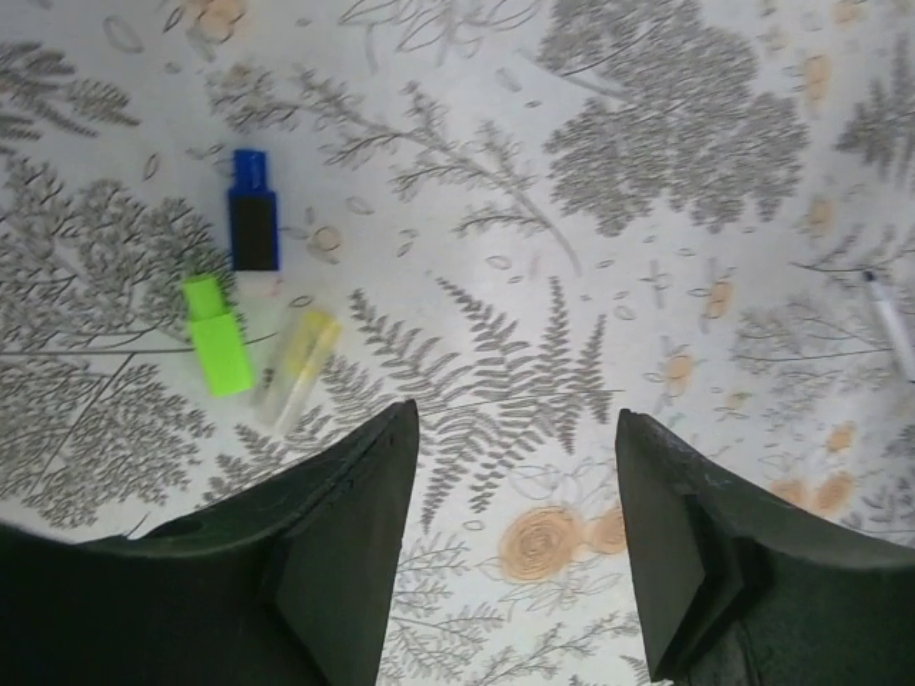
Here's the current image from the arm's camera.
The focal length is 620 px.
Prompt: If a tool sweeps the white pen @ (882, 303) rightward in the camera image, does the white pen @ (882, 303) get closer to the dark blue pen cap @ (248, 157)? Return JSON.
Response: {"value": "no"}

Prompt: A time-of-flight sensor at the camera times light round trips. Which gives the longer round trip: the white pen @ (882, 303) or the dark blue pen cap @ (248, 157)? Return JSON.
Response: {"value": "the white pen"}

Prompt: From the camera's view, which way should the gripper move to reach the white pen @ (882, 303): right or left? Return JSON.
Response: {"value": "right"}

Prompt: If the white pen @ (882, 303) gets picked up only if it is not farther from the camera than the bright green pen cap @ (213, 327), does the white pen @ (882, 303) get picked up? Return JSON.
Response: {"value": "no"}

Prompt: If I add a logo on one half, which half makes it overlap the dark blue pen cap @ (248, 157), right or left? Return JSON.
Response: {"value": "left"}

